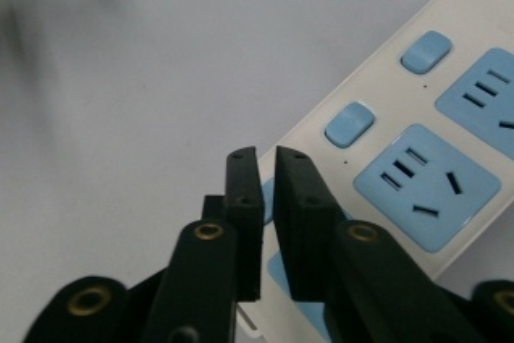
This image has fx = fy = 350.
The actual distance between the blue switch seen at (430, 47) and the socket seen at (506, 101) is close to 3.2 centimetres.
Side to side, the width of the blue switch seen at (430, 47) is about 1.1 centimetres.
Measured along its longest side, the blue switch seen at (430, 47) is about 1.8 centimetres.
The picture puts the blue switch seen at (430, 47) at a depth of 13.4 centimetres.
